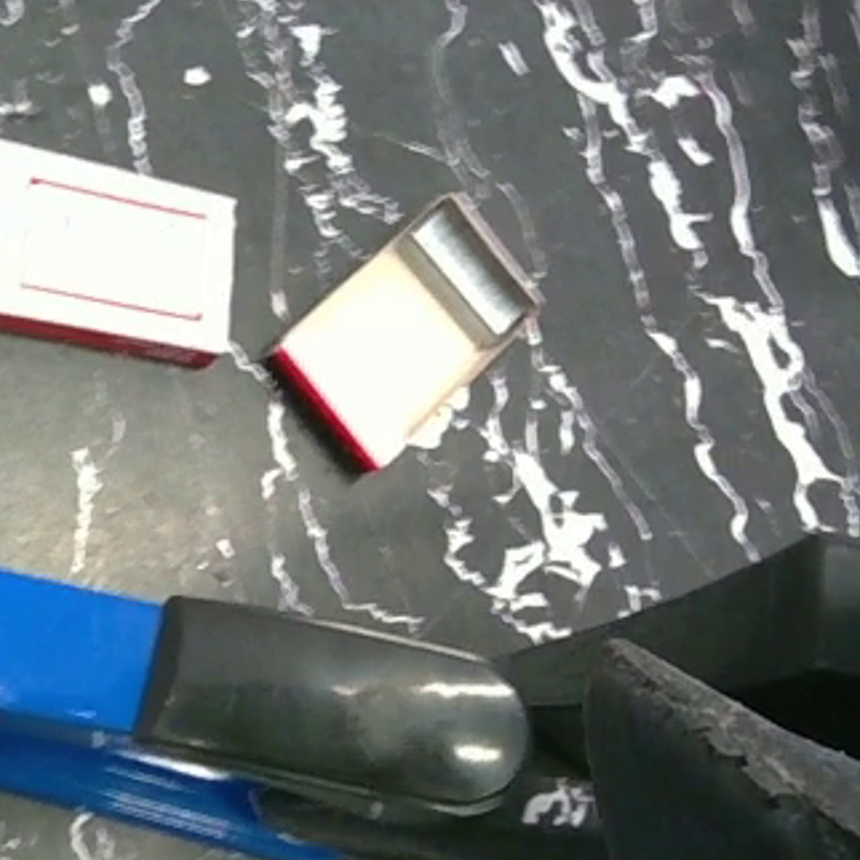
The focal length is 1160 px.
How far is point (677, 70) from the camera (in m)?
0.363
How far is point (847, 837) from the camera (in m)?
0.083
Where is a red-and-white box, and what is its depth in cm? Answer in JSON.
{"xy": [78, 249], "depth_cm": 25.4}
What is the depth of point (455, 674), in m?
0.188
